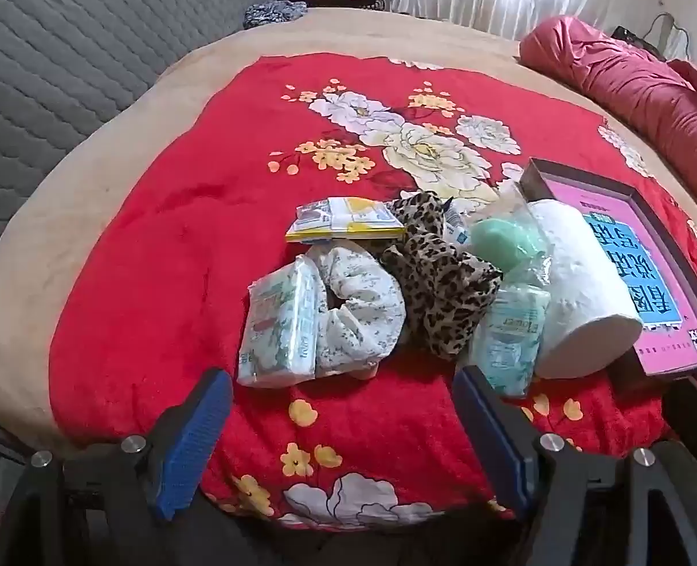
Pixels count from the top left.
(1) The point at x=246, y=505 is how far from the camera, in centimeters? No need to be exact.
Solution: 20
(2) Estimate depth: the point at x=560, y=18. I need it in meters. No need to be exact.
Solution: 0.81
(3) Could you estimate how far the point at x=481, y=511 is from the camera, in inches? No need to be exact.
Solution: 8
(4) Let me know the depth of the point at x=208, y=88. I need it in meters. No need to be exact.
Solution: 0.55
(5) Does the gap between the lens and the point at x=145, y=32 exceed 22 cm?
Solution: Yes.
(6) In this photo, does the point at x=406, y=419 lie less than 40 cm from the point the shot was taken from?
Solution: Yes.
